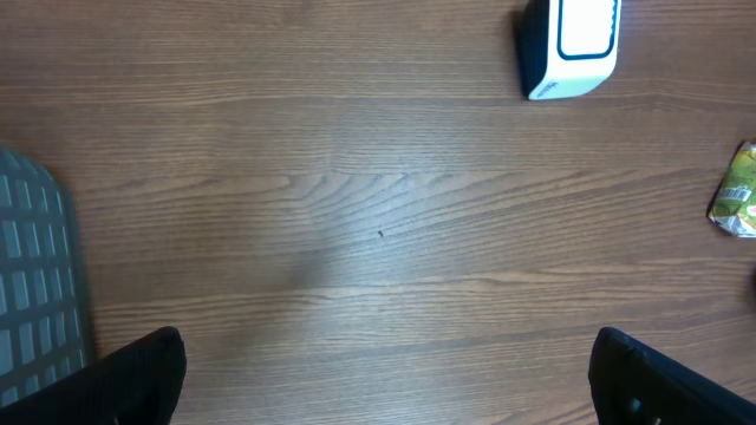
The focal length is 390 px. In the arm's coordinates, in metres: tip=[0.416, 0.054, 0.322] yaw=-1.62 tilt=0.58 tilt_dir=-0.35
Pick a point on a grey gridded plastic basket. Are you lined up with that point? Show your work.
Grey gridded plastic basket: pixel (45, 335)
Going straight down, the gripper lands at: (319, 273)
Offset right in the image: about -0.205 m
Offset up in the image: about -0.042 m
Image right, in the arm's axes = (cos(yaw), sin(yaw)) = (cos(-1.62), sin(-1.62)) = (-0.049, -0.999)
Image up, in the arm's axes = (-sin(yaw), cos(yaw)) = (0.999, -0.049)
Move = offset right * image right + offset up * image up = -0.205 * (-0.049, -0.999) + (-0.042) * (0.999, -0.049) = (-0.032, 0.207) m
Goal = tip + move = (0.416, 0.054) + (-0.032, 0.207) = (0.384, 0.261) m
Distance to move = sqrt((-0.032)^2 + 0.207^2) = 0.209 m
Lined up (within 0.02 m)? 0.209 >= 0.02, so no
